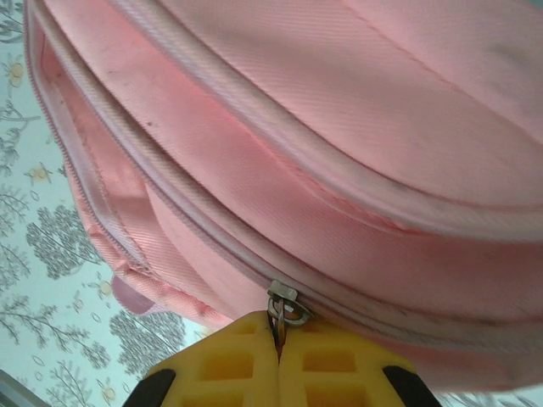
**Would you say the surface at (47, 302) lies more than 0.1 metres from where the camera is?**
yes

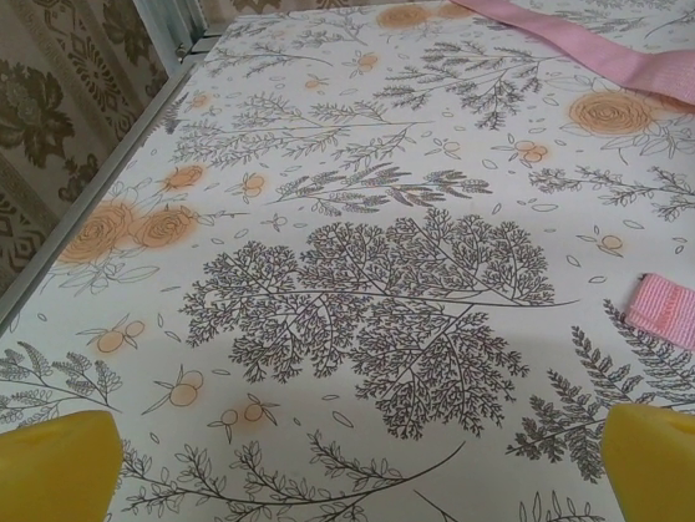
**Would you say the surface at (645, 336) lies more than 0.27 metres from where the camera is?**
no

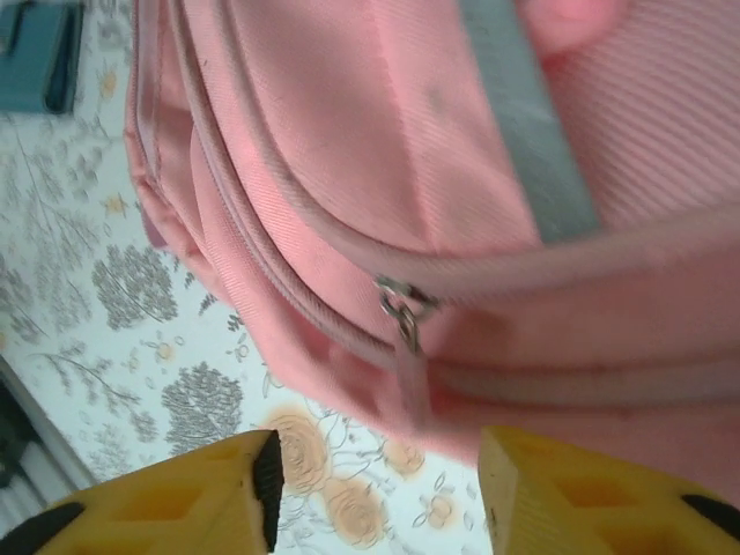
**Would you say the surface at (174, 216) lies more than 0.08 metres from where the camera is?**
yes

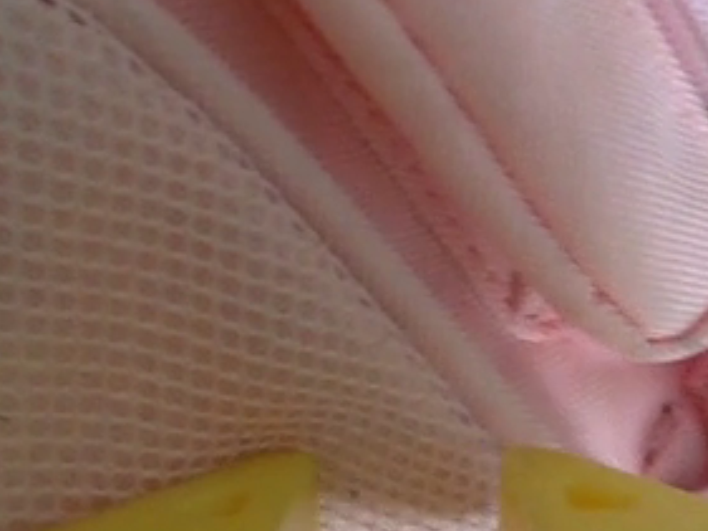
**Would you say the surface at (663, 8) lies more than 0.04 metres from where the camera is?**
yes

